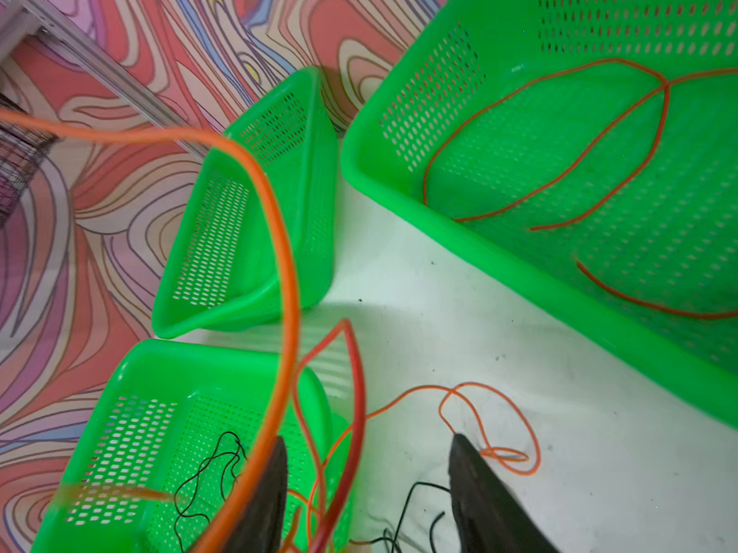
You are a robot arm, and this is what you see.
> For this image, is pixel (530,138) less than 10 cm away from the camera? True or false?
false
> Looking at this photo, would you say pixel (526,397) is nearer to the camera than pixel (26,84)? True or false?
true
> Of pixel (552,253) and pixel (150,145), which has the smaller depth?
Comparing pixel (552,253) and pixel (150,145), the smaller distance from the camera belongs to pixel (552,253).
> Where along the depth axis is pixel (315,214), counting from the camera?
The picture puts pixel (315,214) at a depth of 34.4 cm.
